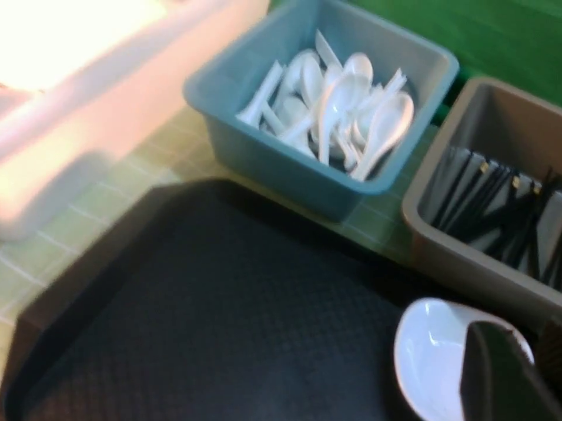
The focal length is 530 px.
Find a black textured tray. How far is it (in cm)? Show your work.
Pixel: (217, 319)
Edge pixels: (34, 301), (411, 301)
Size in pixels = 411 - 34 = 377 px
Actual size ~ 32.9 cm
Depth = focal length * actual size / size in pixels = 530 * 32.9 / 377 = 46.3 cm
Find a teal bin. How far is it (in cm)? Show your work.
Pixel: (220, 87)
Edge pixels: (224, 49), (413, 148)
Size in pixels = sqrt((413 - 224)**2 + (148 - 49)**2) = 213 px
Actual size ~ 22.9 cm
Depth = focal length * actual size / size in pixels = 530 * 22.9 / 213 = 57.0 cm
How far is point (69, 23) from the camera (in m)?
0.741
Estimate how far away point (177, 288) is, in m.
0.493
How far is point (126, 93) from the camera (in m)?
0.511
